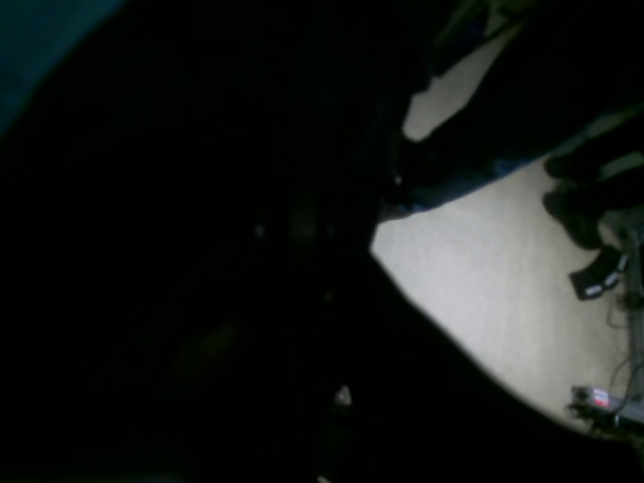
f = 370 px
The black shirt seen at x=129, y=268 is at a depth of 6 inches.
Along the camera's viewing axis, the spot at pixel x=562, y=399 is 48 inches out.
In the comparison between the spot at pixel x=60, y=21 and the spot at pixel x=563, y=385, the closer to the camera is the spot at pixel x=60, y=21.
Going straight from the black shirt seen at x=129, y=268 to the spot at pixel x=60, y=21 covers 5 inches.
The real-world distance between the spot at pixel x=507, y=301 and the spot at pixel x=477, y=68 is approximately 35 inches.
